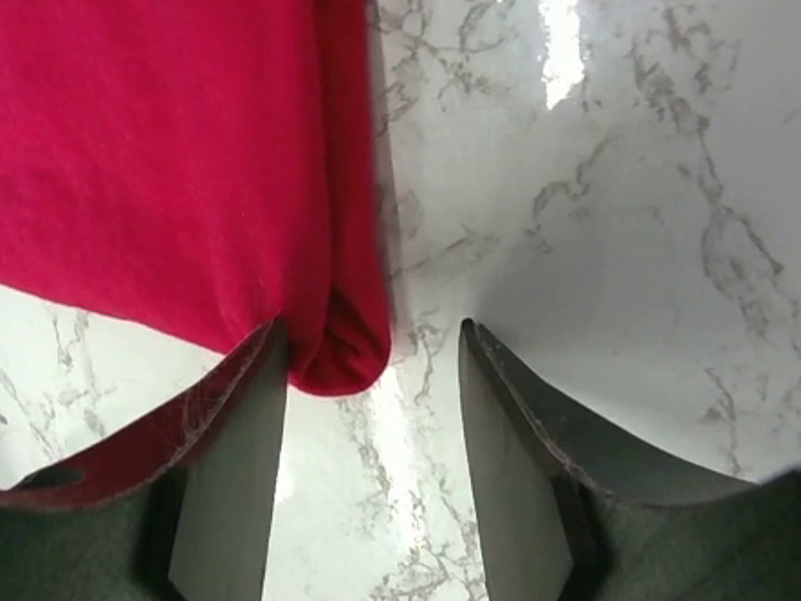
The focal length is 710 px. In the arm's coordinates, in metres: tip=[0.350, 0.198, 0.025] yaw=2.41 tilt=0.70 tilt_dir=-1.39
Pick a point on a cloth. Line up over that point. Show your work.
Cloth: at (85, 17)
Where the gripper would land: (407, 312)
Offset right in the image ~ -0.077 m
Offset up in the image ~ 0.061 m
Image right, in the arm's axes = (cos(yaw), sin(yaw)) = (cos(2.41), sin(2.41)) = (-0.744, 0.668)
Image up, in the arm's axes = (-sin(yaw), cos(yaw)) = (-0.668, -0.744)
Move = offset right * image right + offset up * image up = -0.077 * (-0.744, 0.668) + 0.061 * (-0.668, -0.744) = (0.017, -0.097) m
New position = tip + move = (0.350, 0.198) + (0.017, -0.097) = (0.367, 0.101) m
Distance to move = sqrt(0.017**2 + (-0.097)**2) = 0.098 m
Lined up to begin with (within 0.02 m)? 0.098 >= 0.02, so no
